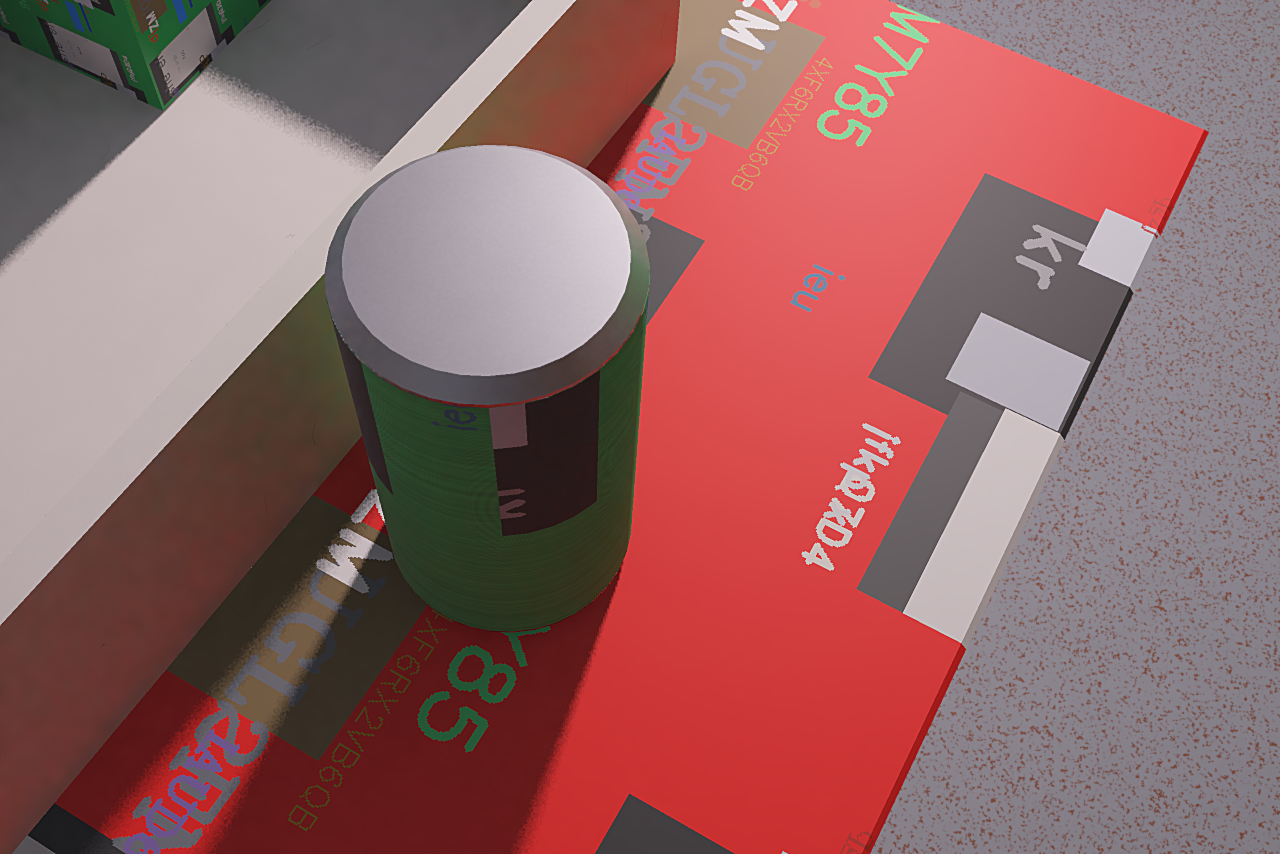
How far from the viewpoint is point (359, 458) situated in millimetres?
395

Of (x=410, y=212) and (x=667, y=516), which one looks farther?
(x=667, y=516)

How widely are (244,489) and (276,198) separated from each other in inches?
4.87

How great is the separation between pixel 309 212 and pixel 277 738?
16.8 centimetres

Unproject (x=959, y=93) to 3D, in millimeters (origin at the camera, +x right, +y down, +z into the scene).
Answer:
(109, -114, 476)

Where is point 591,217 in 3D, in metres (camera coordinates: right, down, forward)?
(-0.010, -0.043, 0.287)

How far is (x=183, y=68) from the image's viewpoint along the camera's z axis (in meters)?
0.453

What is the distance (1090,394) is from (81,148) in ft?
3.261

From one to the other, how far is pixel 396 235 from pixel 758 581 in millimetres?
151

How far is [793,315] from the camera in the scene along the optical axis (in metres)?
0.426

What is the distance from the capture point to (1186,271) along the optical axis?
1.324 m

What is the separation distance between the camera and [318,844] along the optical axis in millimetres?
340

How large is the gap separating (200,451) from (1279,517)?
108.6cm

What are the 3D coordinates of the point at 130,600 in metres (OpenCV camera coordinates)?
(-0.120, 0.041, 0.328)

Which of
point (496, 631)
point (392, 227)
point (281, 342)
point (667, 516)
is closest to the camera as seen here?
point (392, 227)

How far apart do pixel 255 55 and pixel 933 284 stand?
23.8 cm

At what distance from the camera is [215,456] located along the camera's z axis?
331mm

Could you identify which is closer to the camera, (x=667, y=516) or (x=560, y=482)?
(x=560, y=482)

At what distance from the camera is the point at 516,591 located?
1.126 feet

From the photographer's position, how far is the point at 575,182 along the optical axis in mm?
291

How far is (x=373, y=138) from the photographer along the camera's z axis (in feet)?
1.483

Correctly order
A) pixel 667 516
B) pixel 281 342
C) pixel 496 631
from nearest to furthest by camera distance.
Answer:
pixel 281 342 < pixel 496 631 < pixel 667 516

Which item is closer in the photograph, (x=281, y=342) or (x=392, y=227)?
(x=392, y=227)
